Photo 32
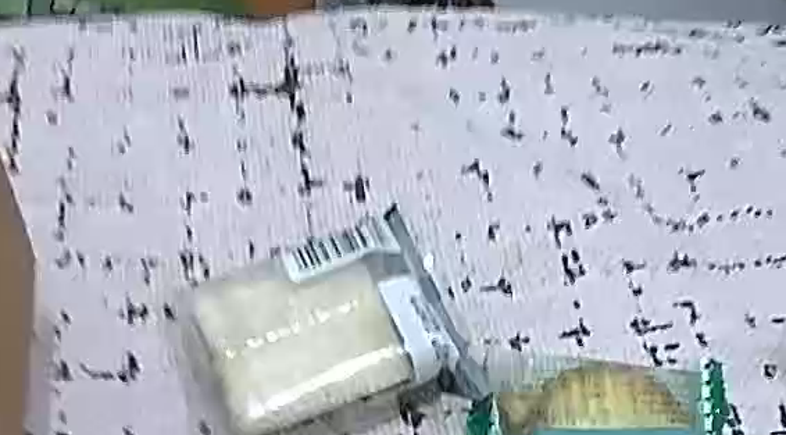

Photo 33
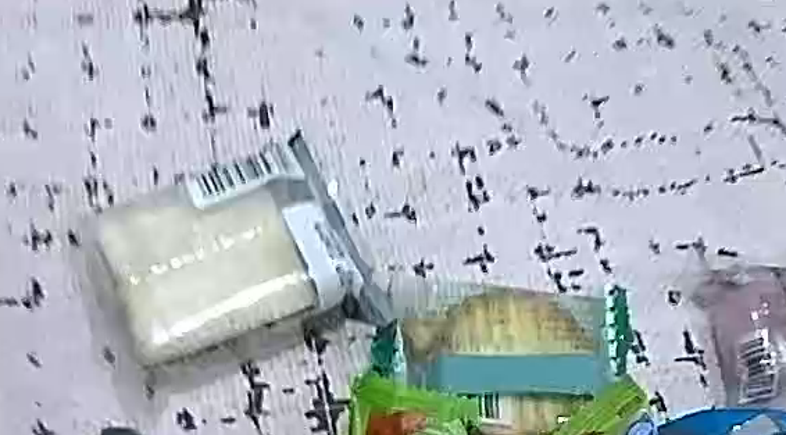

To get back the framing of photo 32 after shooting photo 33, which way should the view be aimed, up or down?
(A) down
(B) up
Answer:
B
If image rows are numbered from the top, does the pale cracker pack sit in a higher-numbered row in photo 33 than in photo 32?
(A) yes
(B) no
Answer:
B
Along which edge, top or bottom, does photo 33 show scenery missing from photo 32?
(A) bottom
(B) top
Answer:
A
